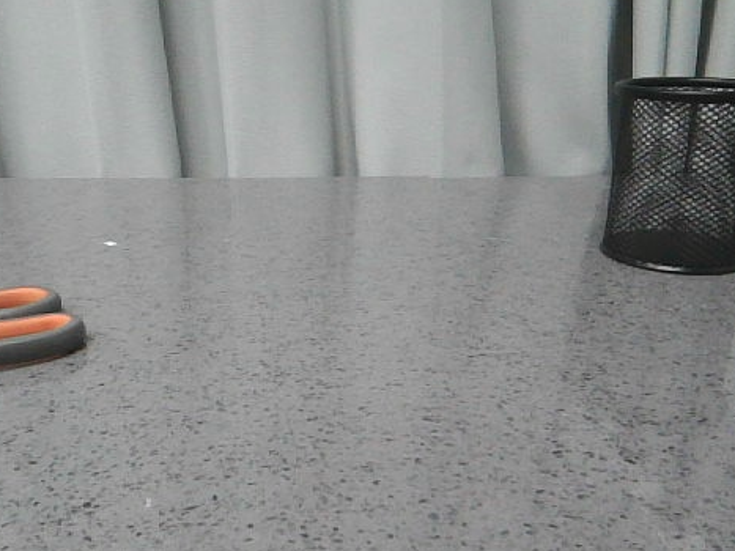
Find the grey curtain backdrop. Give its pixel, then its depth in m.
(96, 77), 0.640 m
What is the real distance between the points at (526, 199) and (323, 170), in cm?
19.4
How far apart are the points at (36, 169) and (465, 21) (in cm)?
39.9
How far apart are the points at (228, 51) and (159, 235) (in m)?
0.167
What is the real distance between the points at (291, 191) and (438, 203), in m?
0.129
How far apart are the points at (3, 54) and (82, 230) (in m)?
0.164
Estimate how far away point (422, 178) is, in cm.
67.6
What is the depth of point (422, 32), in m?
0.627
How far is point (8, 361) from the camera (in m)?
0.317
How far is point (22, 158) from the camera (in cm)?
71.0
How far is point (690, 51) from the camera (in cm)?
65.4
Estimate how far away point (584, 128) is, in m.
0.695
